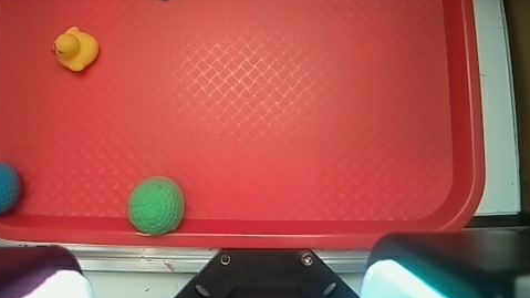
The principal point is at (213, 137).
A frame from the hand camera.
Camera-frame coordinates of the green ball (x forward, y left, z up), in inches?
(9.9, 1.5, -1.8)
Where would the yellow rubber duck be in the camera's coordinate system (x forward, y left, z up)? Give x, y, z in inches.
(11.2, 4.2, 2.7)
